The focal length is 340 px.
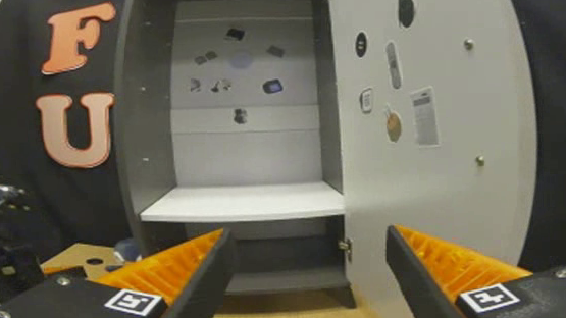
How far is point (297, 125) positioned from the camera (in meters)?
0.819

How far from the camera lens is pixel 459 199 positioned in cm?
22.0

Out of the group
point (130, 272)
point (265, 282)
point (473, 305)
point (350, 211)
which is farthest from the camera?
point (265, 282)

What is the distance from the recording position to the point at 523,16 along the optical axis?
0.803 m

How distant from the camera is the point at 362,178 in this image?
1.484ft

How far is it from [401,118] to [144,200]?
0.489 m

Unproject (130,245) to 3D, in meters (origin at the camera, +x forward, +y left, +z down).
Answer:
(0.694, 0.363, 0.245)

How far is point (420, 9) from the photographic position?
237 mm

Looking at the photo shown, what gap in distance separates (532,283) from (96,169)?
105.1 centimetres

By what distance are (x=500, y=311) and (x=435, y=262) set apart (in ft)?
0.163

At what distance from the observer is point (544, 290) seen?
0.066m

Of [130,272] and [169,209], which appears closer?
[130,272]

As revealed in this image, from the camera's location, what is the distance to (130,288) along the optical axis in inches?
3.81

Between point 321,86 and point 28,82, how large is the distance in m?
0.949

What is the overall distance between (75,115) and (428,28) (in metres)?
0.985

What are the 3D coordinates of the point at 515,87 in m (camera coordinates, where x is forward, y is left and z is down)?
(0.148, -0.134, -0.042)

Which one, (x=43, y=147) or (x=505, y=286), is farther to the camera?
(x=43, y=147)

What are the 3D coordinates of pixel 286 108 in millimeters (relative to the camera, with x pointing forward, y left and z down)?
(812, -7, -144)

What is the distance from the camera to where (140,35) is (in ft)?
1.717

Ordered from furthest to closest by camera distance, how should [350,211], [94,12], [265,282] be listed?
[94,12] → [265,282] → [350,211]

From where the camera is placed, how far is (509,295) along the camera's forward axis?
70 millimetres

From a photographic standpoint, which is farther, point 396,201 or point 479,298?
point 396,201

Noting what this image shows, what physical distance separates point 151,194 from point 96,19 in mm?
691
